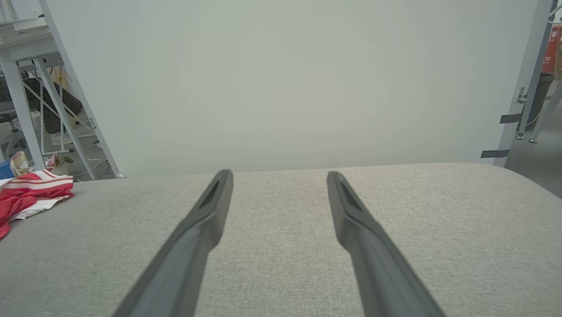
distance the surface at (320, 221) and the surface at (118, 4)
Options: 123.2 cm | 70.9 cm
70.9 cm

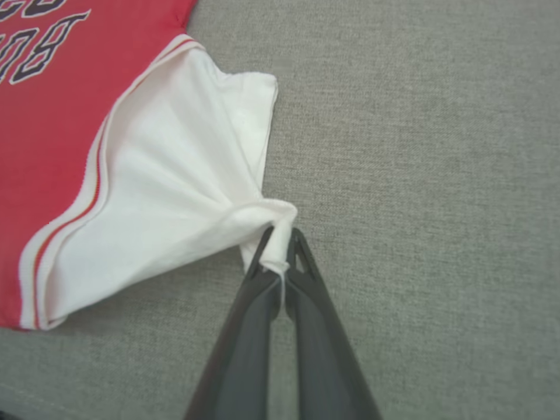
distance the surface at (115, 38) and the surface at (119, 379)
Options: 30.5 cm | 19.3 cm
19.3 cm

